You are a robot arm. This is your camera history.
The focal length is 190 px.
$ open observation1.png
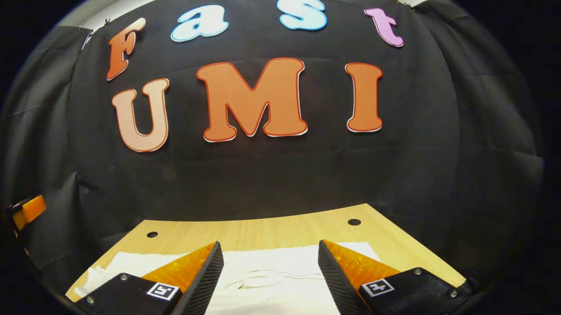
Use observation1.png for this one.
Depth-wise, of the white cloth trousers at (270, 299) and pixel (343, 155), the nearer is the white cloth trousers at (270, 299).
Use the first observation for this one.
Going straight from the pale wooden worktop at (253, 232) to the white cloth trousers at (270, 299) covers 0.371 m.
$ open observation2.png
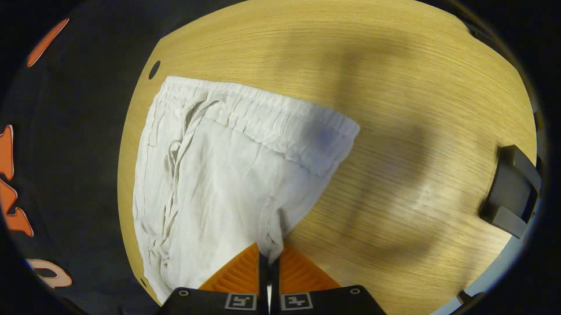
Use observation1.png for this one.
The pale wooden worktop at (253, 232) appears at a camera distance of 0.661 m.
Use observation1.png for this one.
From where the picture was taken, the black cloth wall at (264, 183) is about 0.707 m away.
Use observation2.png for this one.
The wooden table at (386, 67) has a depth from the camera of 0.106 m.
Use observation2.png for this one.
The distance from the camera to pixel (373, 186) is 0.109 m.
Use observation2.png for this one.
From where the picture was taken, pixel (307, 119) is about 0.127 m away.
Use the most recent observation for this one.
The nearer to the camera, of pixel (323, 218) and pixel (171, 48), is pixel (323, 218).
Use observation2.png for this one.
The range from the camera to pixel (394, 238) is 0.097 m.
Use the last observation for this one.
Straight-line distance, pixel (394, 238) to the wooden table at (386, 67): 0.136 m.
